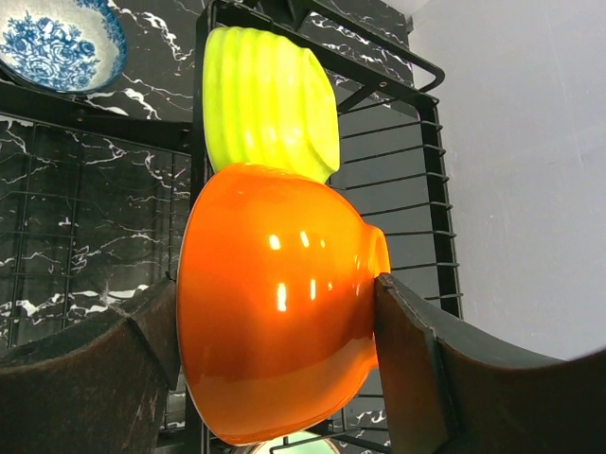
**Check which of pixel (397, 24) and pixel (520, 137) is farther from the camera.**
Pixel (397, 24)

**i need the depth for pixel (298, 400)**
12.7 cm

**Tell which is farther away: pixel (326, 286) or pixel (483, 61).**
Pixel (483, 61)

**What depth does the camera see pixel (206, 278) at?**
12.5 cm

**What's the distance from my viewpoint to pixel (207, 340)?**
12.2 cm

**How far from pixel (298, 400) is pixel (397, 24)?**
84.8 cm

